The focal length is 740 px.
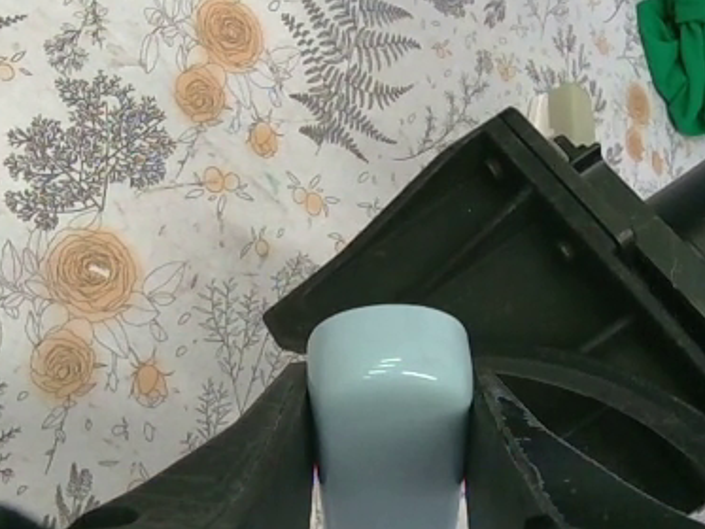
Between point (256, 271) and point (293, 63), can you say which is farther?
point (293, 63)

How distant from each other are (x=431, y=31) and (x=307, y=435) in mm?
413

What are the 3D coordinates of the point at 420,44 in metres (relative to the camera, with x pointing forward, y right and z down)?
(0.482, 0.044, -0.142)

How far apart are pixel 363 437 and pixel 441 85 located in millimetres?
393

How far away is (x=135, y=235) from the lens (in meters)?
0.35

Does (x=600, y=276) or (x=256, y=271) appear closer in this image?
(x=600, y=276)

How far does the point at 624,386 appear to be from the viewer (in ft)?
0.52

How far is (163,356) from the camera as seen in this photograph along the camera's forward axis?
34.7 cm

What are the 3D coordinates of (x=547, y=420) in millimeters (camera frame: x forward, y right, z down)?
(180, 48, 39)

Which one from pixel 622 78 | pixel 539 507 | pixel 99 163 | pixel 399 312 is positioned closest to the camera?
pixel 539 507

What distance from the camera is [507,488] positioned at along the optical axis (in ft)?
0.30

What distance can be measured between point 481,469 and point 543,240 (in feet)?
0.26

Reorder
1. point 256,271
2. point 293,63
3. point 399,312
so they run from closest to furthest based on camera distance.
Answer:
point 399,312 < point 256,271 < point 293,63

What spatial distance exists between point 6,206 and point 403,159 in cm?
23.2

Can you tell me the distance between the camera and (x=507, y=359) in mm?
171

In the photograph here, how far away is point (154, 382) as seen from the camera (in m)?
0.34

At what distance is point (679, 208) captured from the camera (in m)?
0.20

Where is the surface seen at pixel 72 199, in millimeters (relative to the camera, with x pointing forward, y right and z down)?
(331, -122, -28)

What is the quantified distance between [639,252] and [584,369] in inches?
1.20

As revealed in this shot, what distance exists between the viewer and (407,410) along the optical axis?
0.13 m

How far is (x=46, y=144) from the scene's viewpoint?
1.072 ft

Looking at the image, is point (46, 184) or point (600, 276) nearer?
point (600, 276)

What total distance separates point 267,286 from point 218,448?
28.8cm
